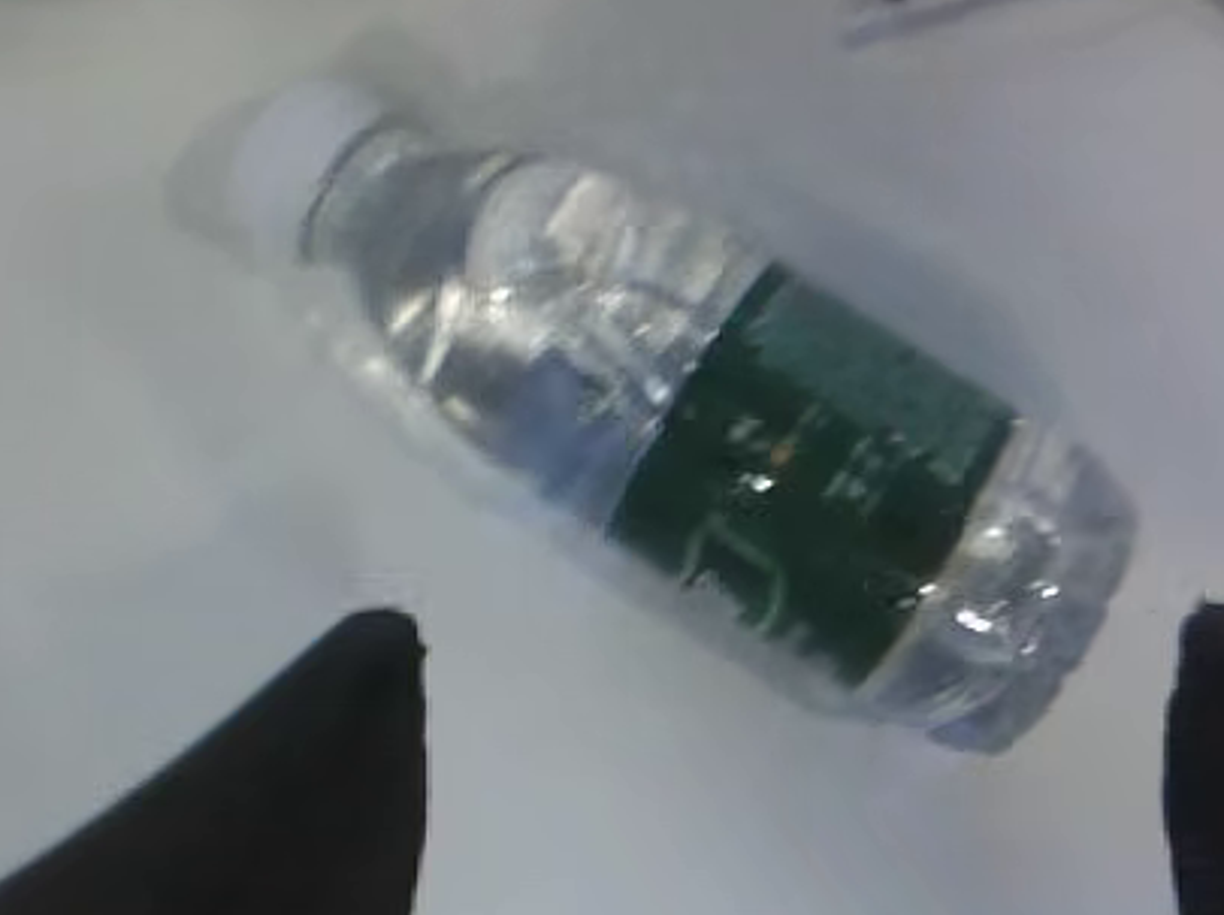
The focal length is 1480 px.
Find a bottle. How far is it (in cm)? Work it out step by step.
Pixel: (896, 545)
Opposite edges: (239, 143), (1081, 659)
Size in pixels = √((1081 − 239)² + (659 − 143)²) = 988 px
True size ≈ 17.4 cm
Distance = focal length × true size / size in pixels = 1480 × 17.4 / 988 = 26.1 cm
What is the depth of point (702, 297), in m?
0.257
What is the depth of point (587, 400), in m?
0.255
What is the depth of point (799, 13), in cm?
32.1
